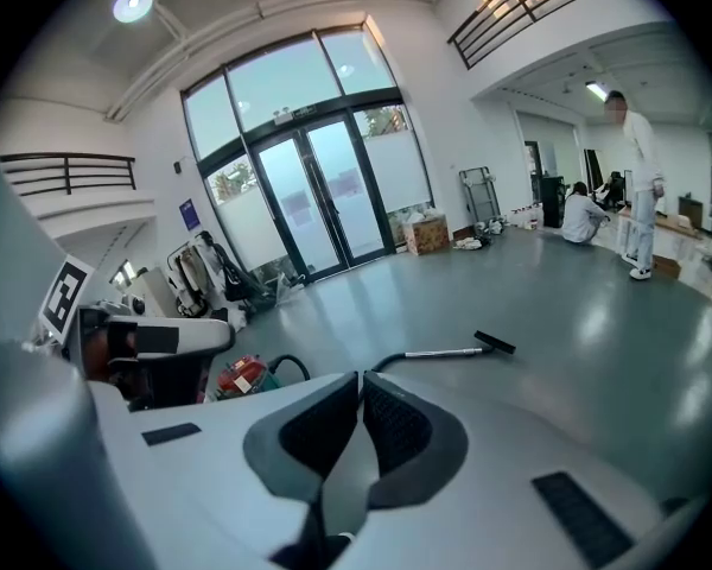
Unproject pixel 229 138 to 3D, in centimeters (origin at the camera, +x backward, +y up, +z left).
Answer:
(-196.7, 224.1, 196.5)

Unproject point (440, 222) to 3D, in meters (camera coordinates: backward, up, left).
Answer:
(-2.491, 0.954, -1.291)

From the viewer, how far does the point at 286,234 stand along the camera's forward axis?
2722 mm

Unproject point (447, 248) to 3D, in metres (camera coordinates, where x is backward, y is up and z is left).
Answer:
(-2.514, 0.552, -1.399)

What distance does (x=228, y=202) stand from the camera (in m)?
2.408

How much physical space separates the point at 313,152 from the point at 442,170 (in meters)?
2.013

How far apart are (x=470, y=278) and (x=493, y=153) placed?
2.691 m

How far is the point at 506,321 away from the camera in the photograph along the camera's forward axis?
3.307 ft

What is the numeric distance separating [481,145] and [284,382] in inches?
167.46

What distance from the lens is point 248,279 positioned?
2.447 m

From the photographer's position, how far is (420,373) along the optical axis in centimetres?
95.0

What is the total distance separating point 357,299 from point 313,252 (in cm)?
134.3

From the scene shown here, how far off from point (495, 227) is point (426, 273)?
169.4 cm

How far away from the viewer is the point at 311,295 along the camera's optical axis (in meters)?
2.609

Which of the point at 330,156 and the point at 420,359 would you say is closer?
the point at 420,359

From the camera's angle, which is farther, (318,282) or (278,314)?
(318,282)

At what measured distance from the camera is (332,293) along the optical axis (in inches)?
94.55

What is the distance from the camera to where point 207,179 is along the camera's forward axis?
2.188m

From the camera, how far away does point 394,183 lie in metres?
2.659

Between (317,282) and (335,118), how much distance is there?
8.789ft
